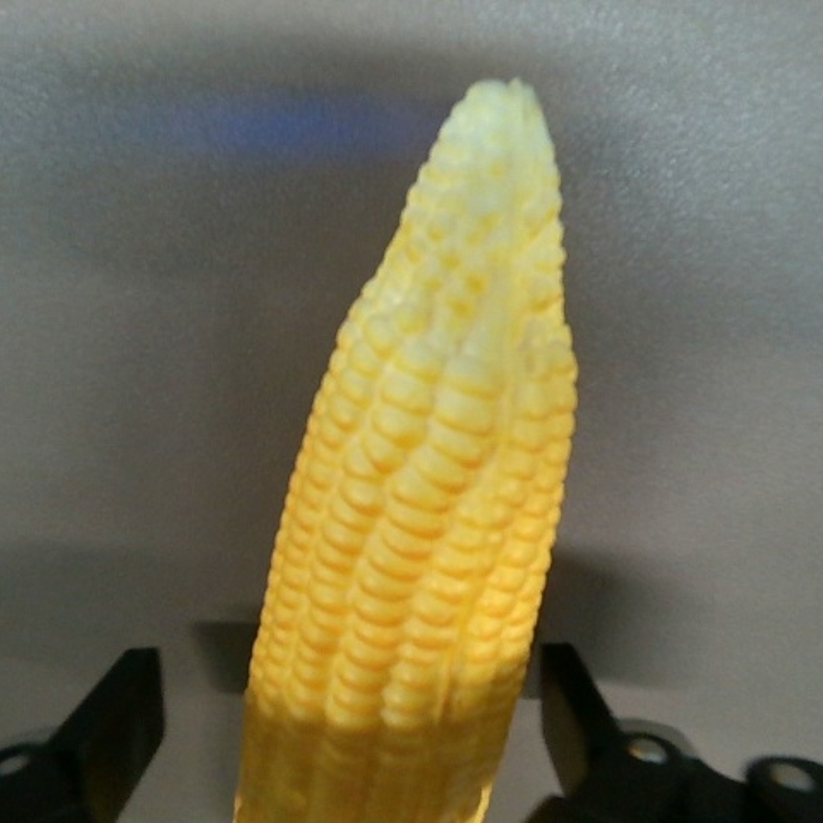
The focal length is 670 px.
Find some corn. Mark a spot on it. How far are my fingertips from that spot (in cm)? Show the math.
Where the fingertips would meet: pixel (353, 655), depth ≈ 16.4 cm
Corn: pixel (417, 532), depth ≈ 9.3 cm
Forward = object depth − fingertip depth = 9.3 − 16.4 = -7.1 cm
Right of the fingertips ≈ 1.4 cm
Down from the fingertips ≈ -4.3 cm
Straight-line distance = √(forward² + right² + down²) = √((-7.1)² + 1.4² + (-4.3)²) = 8.4 cm
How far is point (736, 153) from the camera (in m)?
0.100
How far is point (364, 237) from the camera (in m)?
0.112
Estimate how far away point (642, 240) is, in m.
0.106
